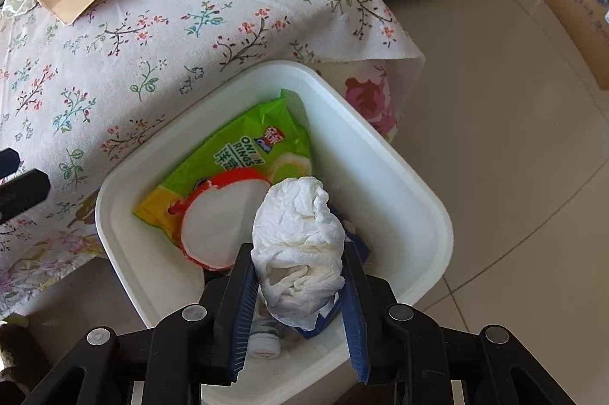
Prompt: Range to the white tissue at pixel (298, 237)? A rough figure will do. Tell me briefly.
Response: Roughly 109 mm from the viewpoint.

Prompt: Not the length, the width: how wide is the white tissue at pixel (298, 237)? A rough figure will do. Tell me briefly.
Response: roughly 33 mm

